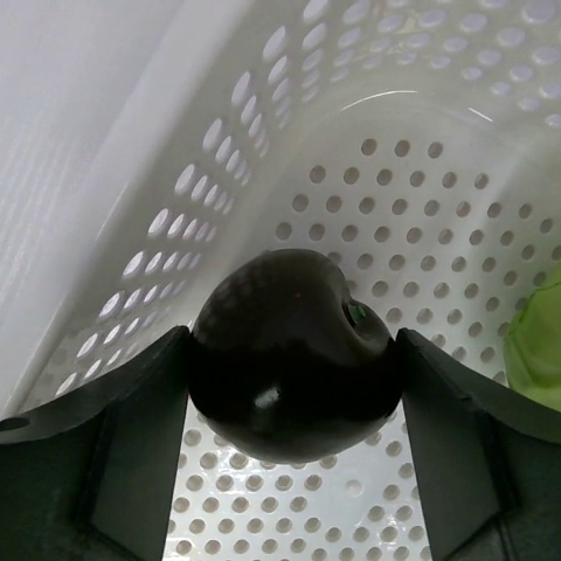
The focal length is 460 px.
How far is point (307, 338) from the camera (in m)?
0.12
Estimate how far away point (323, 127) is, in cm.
15.8
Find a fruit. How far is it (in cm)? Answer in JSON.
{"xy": [292, 367], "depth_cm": 11.6}
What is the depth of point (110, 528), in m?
0.08
